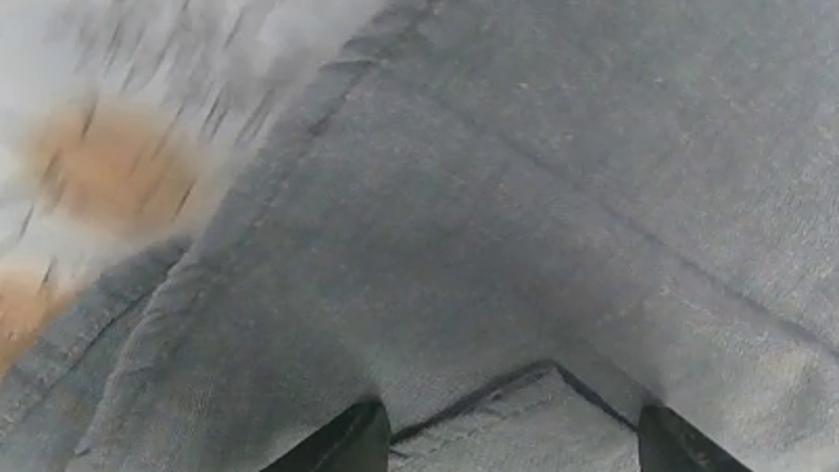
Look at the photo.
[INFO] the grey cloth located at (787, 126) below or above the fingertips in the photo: above
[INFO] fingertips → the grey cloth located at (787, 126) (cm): 6.9
